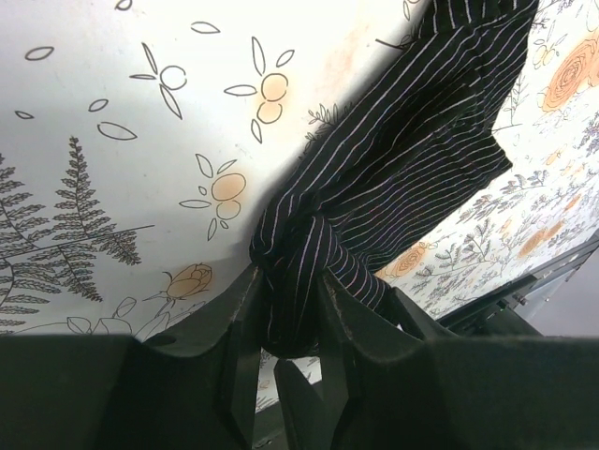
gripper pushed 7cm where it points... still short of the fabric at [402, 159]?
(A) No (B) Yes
A
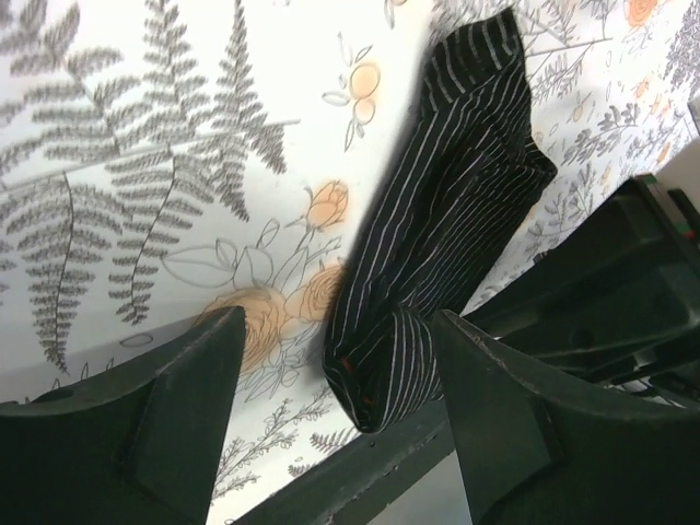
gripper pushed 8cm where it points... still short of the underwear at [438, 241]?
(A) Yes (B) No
B
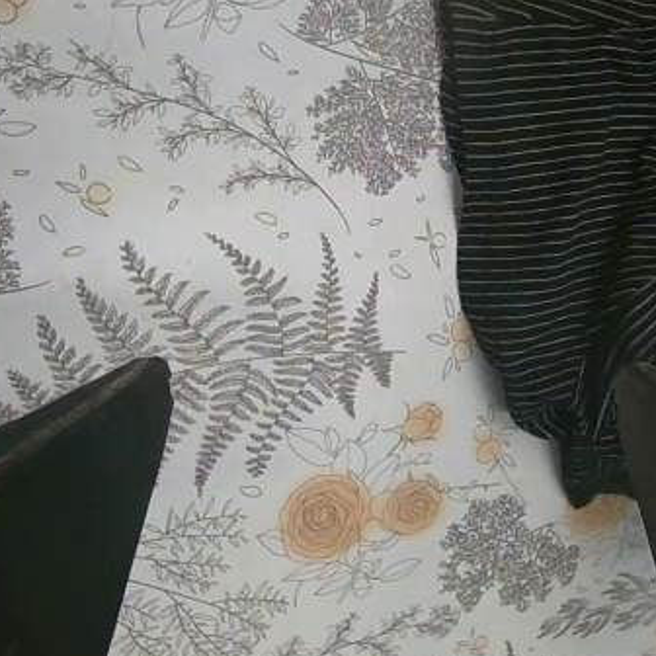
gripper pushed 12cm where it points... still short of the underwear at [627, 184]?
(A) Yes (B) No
A
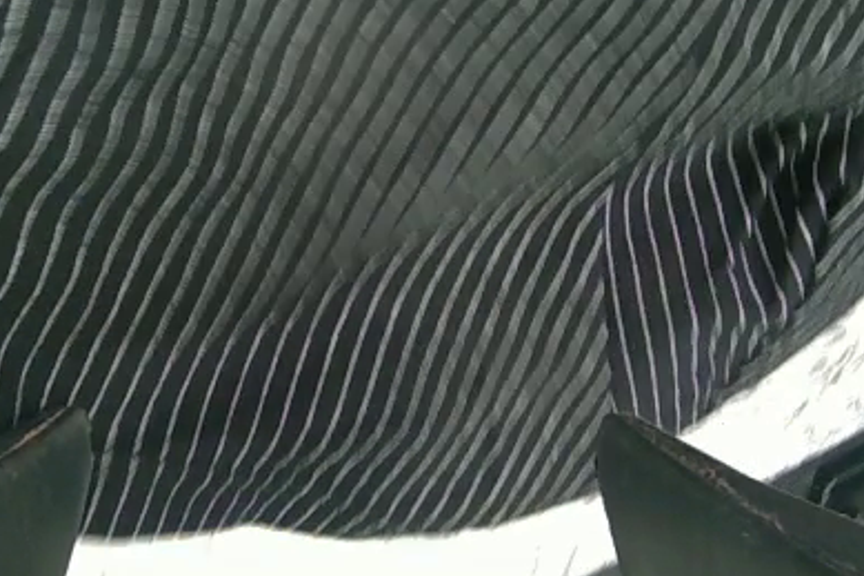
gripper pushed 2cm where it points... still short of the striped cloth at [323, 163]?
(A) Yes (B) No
A
